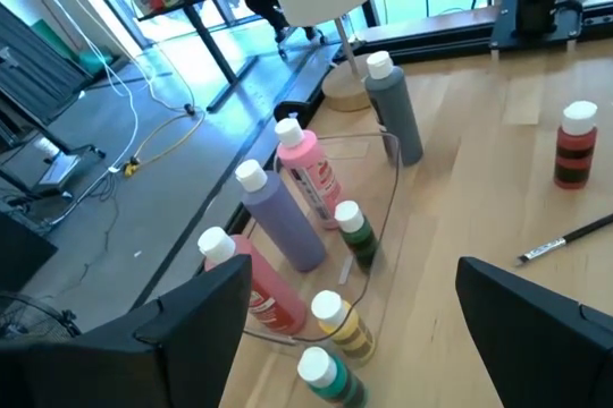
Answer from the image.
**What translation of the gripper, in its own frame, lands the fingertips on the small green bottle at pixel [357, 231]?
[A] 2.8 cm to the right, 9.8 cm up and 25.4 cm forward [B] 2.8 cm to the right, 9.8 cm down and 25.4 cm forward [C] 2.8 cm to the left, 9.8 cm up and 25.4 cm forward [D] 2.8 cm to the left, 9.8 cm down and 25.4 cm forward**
[B] 2.8 cm to the right, 9.8 cm down and 25.4 cm forward

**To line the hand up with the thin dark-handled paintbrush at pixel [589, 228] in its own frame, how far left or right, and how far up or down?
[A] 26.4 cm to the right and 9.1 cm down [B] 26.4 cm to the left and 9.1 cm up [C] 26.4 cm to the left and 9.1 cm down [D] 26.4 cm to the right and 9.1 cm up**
[A] 26.4 cm to the right and 9.1 cm down

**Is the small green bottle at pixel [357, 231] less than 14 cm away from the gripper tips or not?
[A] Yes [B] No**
[B] No

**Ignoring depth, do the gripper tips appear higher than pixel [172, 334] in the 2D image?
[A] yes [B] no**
[A] yes

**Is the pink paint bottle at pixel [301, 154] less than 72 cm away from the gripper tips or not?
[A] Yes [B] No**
[A] Yes

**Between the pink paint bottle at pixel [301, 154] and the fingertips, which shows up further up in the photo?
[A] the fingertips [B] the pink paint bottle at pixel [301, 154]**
[B] the pink paint bottle at pixel [301, 154]

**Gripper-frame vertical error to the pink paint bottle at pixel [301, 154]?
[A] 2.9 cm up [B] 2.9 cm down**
[B] 2.9 cm down

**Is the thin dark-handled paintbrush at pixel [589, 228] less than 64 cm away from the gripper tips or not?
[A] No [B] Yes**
[B] Yes

